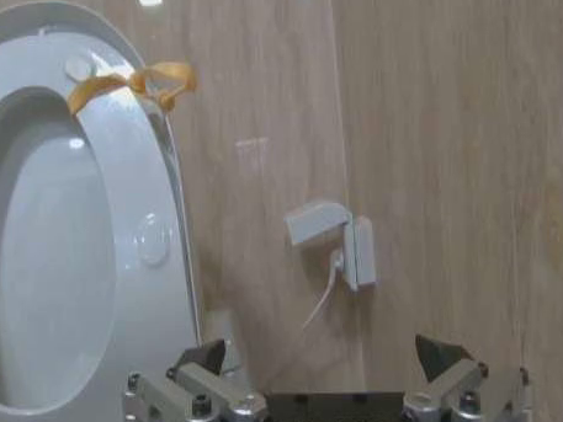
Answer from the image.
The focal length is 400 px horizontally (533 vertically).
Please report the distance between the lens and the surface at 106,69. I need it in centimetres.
approximately 55.1 centimetres
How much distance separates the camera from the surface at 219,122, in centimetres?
approximately 87.7 centimetres
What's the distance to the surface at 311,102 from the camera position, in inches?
approximately 34.8 inches
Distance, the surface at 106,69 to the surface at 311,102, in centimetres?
approximately 44.9 centimetres
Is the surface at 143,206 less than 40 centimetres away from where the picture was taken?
no
